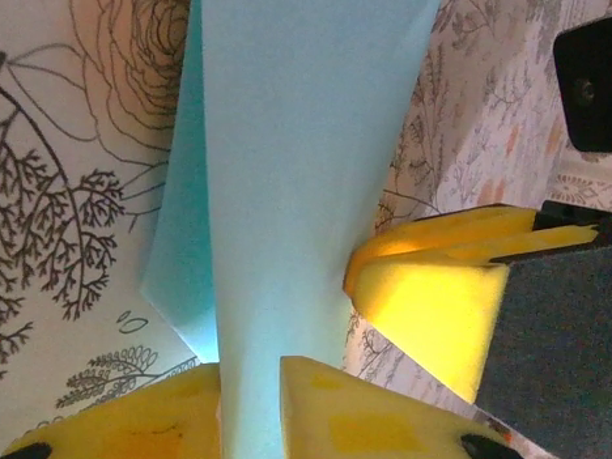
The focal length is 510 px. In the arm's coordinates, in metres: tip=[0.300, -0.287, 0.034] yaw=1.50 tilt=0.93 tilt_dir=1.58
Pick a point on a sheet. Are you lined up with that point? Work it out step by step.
Sheet: pixel (296, 80)
Where the gripper would land, going straight down: (189, 348)
Offset right in the image ≈ 0.033 m
Offset up in the image ≈ 0.049 m
Image right, in the arm's axes = (cos(yaw), sin(yaw)) = (cos(1.50), sin(1.50)) = (0.071, 0.997)
Image up, in the arm's axes = (-sin(yaw), cos(yaw)) = (-0.997, 0.071)
Move = offset right * image right + offset up * image up = 0.033 * (0.071, 0.997) + 0.049 * (-0.997, 0.071) = (-0.047, 0.036) m
Goal = tip + move = (0.300, -0.287) + (-0.047, 0.036) = (0.253, -0.251) m
Distance to move = sqrt((-0.047)^2 + 0.036^2) = 0.059 m
Lined up (within 0.02 m)? 0.059 >= 0.02, so no
